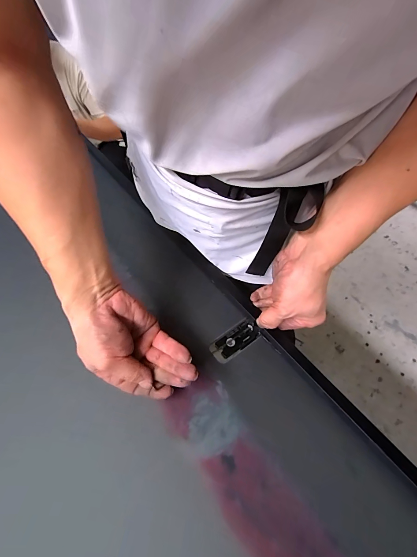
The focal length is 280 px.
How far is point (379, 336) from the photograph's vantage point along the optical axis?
1264 mm

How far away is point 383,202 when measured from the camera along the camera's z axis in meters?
0.291

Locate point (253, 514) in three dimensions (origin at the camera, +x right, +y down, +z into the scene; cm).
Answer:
(4.5, 23.5, 27.7)

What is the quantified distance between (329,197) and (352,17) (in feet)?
0.589

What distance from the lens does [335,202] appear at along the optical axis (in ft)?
1.042

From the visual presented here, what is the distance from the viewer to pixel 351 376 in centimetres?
116.2

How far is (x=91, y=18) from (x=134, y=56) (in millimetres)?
27

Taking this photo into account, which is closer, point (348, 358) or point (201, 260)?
point (201, 260)

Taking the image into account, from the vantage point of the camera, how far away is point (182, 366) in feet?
1.031

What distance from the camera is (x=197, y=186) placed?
0.321 meters

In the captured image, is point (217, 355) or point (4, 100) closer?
point (4, 100)

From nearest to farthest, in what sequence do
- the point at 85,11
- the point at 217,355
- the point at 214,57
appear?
the point at 85,11 < the point at 214,57 < the point at 217,355

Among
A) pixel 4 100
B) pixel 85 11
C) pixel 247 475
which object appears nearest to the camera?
pixel 85 11

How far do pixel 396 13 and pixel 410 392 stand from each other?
1322mm

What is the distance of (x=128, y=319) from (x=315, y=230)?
0.241 metres

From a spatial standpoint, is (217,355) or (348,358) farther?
(348,358)

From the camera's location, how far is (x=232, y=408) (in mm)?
345

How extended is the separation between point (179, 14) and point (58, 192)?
0.188 metres

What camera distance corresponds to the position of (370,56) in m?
0.192

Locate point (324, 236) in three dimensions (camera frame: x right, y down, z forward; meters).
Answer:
(0.130, -0.047, 0.312)

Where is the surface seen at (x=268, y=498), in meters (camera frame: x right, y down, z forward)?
(0.061, 0.226, 0.285)

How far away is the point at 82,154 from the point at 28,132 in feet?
0.168

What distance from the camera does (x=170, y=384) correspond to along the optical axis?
32.9cm
